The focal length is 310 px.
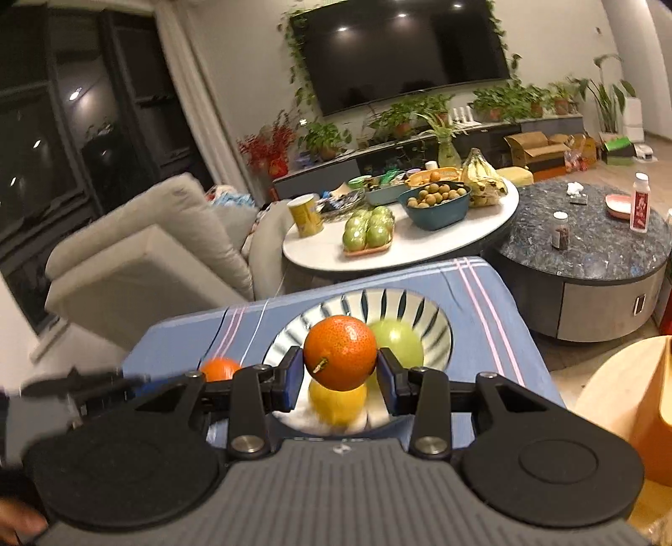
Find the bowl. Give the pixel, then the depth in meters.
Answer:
(403, 305), 0.321 meters

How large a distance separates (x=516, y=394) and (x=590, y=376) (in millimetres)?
874

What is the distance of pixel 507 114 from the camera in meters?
2.003

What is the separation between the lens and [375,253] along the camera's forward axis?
29.20 inches

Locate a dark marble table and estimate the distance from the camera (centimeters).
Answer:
[588,252], 59.4 centimeters

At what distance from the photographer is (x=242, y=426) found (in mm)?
63

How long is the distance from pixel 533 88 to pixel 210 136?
8.615 ft

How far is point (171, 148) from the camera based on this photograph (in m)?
1.927

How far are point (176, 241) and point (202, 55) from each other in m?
2.387

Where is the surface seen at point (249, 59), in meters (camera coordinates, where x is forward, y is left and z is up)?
(2.060, 0.751, 1.834)

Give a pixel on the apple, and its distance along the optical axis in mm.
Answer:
(399, 340), 234 mm

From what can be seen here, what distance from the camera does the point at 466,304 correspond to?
324 mm

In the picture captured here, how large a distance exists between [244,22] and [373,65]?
3.868ft

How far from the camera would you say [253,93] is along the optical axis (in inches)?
87.29

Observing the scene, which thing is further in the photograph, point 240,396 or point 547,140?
point 547,140

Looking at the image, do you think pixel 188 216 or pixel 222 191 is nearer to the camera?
pixel 188 216

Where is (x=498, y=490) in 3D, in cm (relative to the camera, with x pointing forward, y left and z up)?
(3.9, -2.7, -3.6)

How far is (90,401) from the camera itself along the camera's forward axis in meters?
0.135

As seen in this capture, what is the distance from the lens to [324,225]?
1034 millimetres

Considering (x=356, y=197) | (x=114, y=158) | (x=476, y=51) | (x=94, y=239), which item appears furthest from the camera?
(x=476, y=51)

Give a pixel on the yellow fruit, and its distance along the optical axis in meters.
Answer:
[336, 403], 0.218 meters
